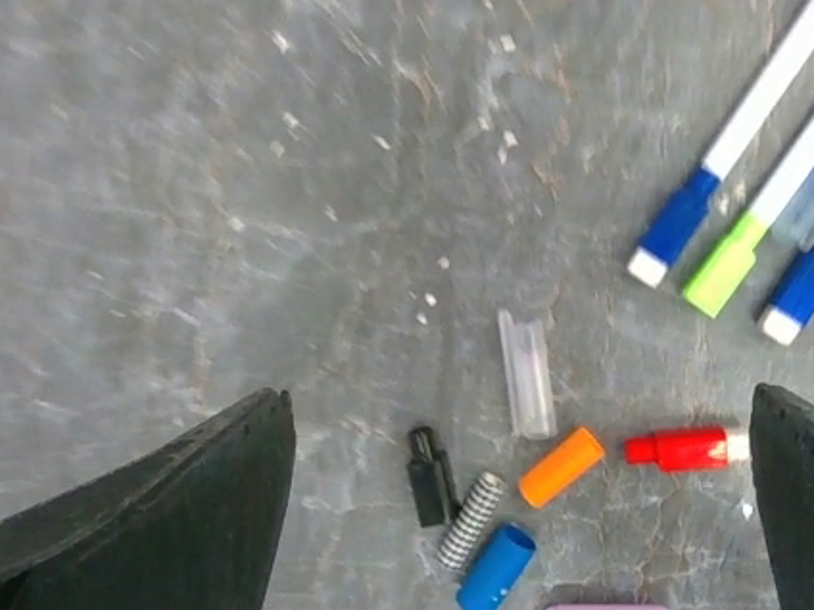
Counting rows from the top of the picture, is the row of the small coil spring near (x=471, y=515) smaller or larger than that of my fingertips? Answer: larger
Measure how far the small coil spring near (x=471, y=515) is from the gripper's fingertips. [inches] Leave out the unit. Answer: 5.8
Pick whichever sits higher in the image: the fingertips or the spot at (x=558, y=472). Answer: the fingertips
